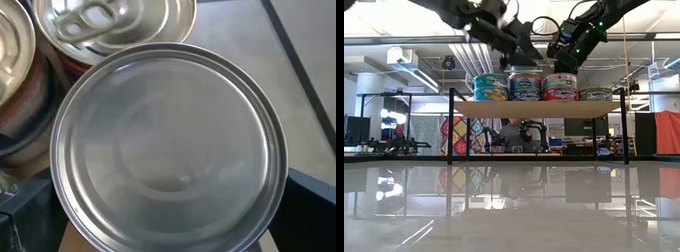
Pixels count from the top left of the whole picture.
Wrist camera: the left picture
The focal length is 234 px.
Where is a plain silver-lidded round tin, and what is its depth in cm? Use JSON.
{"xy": [168, 147], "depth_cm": 8.3}
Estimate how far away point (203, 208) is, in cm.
7.9
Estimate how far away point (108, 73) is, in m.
0.085
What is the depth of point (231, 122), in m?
0.084
